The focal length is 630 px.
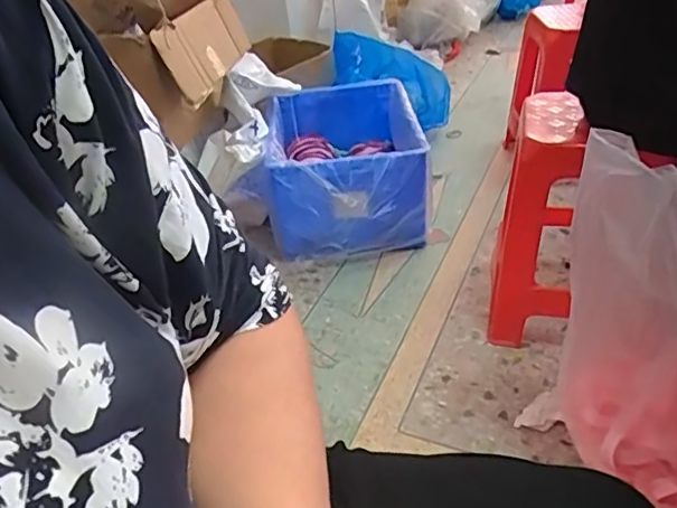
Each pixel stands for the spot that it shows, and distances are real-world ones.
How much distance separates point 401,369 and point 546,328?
37.9cm

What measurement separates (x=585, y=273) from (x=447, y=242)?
80.5 cm

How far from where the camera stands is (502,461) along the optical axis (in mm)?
517

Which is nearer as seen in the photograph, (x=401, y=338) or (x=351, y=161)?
(x=401, y=338)

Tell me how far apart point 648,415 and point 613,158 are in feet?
1.411

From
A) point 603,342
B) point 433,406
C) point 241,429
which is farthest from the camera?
point 433,406

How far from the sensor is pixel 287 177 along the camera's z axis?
1.567 m

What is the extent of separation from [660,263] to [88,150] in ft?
2.513

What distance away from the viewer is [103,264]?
238mm

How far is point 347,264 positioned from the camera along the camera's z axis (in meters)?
1.654

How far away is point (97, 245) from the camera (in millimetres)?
233

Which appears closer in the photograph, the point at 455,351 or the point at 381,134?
the point at 455,351

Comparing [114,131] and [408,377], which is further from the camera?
[408,377]

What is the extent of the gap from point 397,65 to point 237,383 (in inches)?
87.41

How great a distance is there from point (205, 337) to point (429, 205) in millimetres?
1435

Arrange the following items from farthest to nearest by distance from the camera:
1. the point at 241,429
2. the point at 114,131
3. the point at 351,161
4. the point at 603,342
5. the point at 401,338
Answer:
the point at 351,161
the point at 401,338
the point at 603,342
the point at 241,429
the point at 114,131

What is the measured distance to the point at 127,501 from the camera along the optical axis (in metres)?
0.214

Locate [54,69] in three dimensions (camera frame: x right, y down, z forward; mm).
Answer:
(-100, -65, 219)

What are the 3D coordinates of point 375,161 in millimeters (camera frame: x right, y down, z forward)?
(92, -230, 1555)

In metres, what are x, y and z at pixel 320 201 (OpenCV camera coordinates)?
(-0.044, -0.128, 1.538)

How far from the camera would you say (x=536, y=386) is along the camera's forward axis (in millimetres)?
1284

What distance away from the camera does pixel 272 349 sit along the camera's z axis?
13.13 inches

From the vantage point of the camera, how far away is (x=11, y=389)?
18.8 cm
